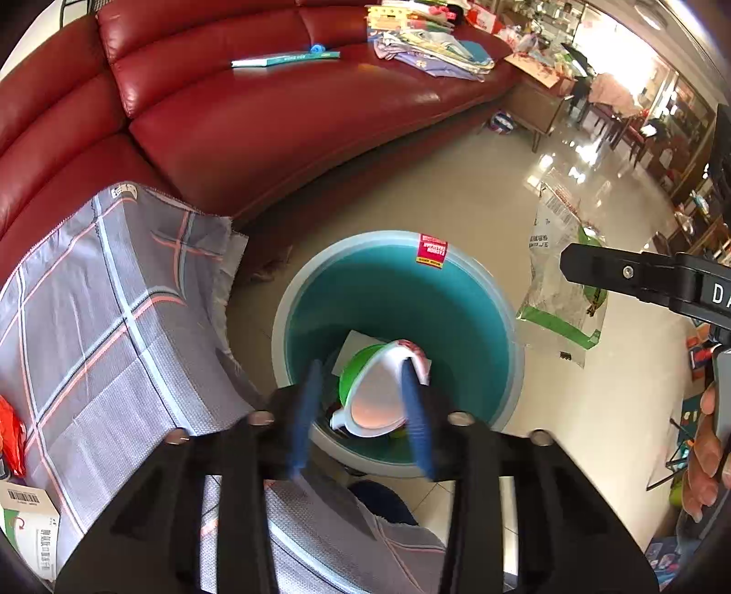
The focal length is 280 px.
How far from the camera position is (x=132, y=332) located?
154 mm

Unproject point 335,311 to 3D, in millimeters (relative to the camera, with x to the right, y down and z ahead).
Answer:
(-28, 18, 350)

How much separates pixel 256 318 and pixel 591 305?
66.8 centimetres

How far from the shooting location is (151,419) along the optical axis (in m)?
0.13

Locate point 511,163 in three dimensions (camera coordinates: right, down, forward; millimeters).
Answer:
(781, -678, 1158)

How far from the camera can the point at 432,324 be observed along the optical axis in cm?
37.8

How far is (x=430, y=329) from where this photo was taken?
388 millimetres

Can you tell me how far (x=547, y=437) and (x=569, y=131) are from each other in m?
3.12

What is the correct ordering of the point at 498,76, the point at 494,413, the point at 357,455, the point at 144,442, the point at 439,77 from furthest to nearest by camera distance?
1. the point at 498,76
2. the point at 439,77
3. the point at 494,413
4. the point at 357,455
5. the point at 144,442

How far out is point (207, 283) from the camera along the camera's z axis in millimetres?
366

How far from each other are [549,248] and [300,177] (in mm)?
441

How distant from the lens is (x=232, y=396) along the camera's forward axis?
6.71 inches

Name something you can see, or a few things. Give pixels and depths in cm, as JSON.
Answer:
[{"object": "teal bin", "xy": [475, 283], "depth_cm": 27.6}]

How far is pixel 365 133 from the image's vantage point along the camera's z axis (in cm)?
51.2

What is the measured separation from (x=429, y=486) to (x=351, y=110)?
828mm

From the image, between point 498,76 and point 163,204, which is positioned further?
point 498,76

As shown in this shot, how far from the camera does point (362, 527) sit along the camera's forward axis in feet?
0.56

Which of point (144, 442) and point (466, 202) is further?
point (466, 202)
